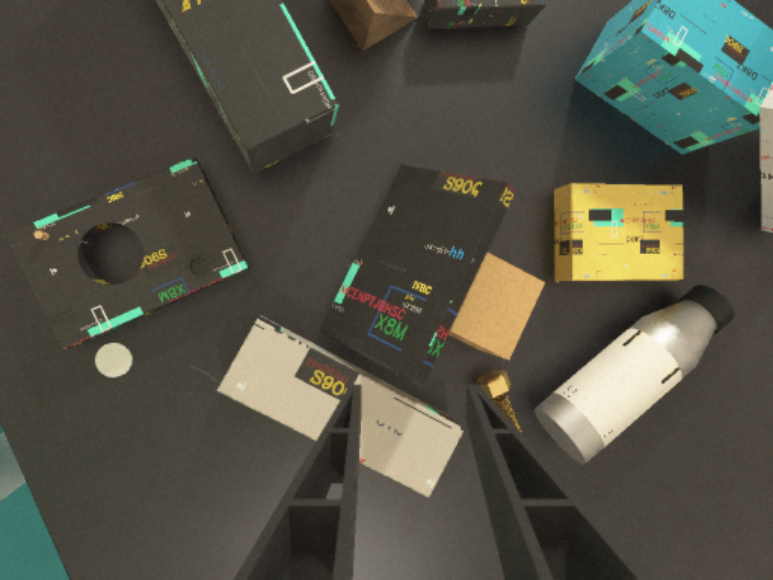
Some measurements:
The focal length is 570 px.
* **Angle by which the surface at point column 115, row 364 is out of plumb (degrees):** 90
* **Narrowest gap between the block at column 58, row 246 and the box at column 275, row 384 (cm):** 3
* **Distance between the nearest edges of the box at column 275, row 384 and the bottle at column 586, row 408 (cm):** 5
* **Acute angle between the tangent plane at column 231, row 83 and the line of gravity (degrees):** 90
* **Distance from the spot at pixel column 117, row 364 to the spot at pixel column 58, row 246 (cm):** 7
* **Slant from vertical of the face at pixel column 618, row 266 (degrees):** 90
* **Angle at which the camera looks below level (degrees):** 80
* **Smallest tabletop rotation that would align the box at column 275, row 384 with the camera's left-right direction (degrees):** 29
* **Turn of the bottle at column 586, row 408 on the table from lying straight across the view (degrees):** 37
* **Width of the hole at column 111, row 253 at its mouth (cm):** 3
